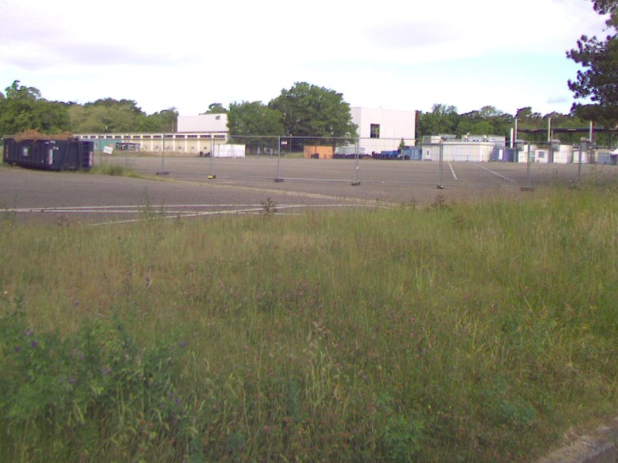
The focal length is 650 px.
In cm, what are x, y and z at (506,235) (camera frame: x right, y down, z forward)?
(259, 4, 896)

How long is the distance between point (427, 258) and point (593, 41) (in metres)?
28.4

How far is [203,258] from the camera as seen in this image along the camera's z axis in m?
6.68

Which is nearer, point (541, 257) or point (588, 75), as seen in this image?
point (541, 257)

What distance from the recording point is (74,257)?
20.7 feet

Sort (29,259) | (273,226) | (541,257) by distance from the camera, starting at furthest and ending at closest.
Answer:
(273,226)
(541,257)
(29,259)

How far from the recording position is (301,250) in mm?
7148

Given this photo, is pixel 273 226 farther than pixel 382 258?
Yes

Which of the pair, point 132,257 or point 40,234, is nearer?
point 132,257

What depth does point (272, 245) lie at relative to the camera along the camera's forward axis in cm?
741

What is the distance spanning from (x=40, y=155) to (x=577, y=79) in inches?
1084

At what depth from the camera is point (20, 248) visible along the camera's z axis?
6609mm

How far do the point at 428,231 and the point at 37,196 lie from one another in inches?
374

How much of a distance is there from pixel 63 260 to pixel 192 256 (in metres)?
1.25

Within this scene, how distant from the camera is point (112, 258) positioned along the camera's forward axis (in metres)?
6.43

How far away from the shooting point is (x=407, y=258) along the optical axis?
721 cm

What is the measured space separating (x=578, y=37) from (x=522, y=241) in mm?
26873

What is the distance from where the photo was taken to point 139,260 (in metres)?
6.40

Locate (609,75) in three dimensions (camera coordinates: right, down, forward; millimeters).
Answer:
(13872, -7009, 31054)

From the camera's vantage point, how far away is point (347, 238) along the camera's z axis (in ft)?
27.4

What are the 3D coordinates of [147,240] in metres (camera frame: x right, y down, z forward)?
(-1.72, 0.09, 6.88)

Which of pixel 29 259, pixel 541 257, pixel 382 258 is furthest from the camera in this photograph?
pixel 382 258

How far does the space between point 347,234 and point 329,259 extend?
4.96 ft
